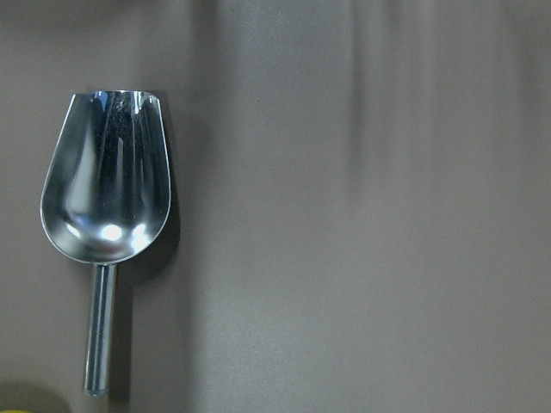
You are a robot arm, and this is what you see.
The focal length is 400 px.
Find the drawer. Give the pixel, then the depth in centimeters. This photo doesn't show any drawer.
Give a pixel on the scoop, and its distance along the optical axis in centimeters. x=107, y=193, 31.9 cm
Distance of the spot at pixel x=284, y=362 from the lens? Somewhere near 35.2 cm.
